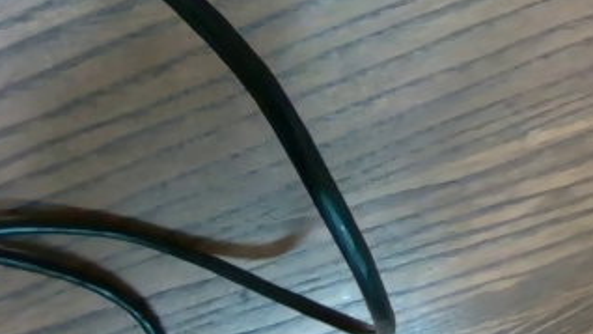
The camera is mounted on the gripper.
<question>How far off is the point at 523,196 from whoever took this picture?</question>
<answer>20.7 cm</answer>
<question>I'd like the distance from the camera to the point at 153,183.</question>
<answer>19.2 cm</answer>
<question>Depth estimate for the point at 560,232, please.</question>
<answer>21.3 cm</answer>
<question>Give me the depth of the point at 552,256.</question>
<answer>21.5 cm</answer>
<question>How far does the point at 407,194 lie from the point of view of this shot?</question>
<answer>20.2 cm</answer>
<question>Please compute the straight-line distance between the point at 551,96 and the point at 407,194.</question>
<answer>6.0 cm</answer>
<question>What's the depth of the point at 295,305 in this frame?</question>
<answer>19.2 cm</answer>
